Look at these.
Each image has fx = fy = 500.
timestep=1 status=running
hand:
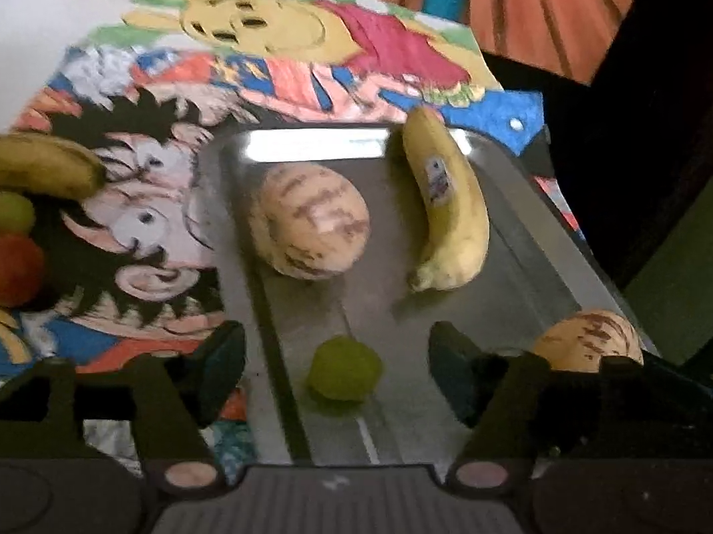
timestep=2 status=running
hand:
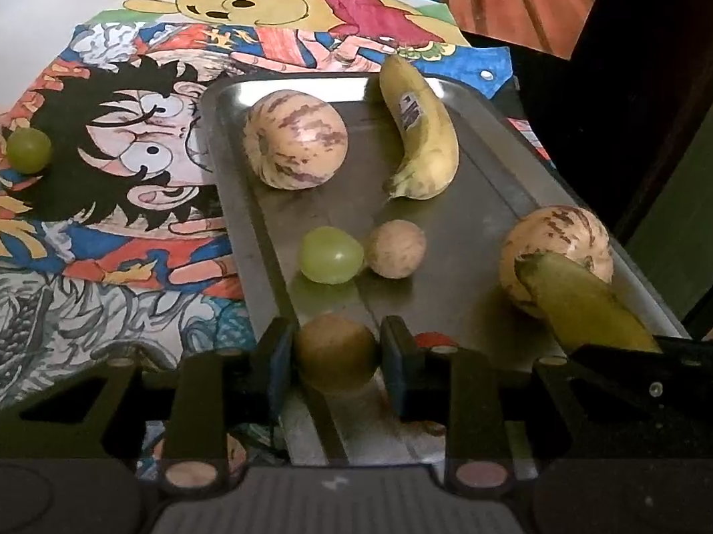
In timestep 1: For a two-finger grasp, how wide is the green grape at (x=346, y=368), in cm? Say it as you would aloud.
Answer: Three centimetres.
